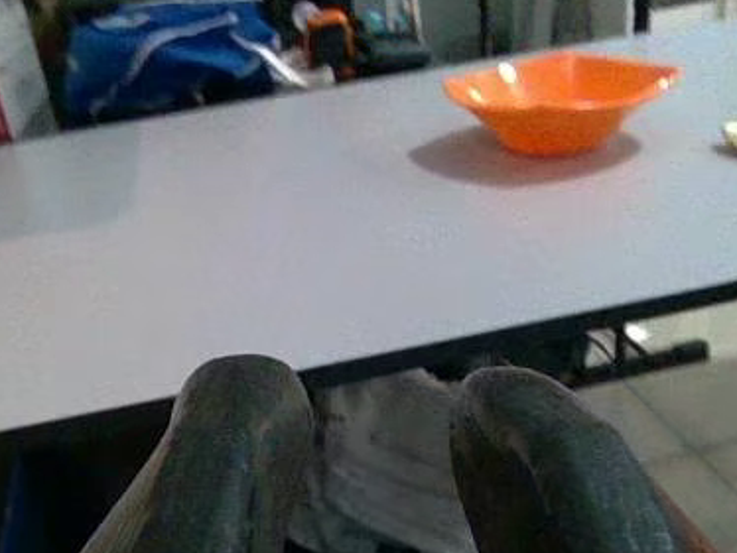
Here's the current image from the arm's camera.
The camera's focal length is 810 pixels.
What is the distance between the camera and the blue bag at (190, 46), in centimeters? 103.2 cm
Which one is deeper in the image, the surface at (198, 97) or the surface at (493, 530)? the surface at (198, 97)
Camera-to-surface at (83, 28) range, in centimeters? 104.8 cm
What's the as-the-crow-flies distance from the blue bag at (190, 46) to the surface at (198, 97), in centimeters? 7.3 cm
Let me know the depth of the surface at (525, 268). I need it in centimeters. 48.8 cm
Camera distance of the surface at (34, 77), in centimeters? 117.5 cm
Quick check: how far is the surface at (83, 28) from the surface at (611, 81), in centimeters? 69.0 cm
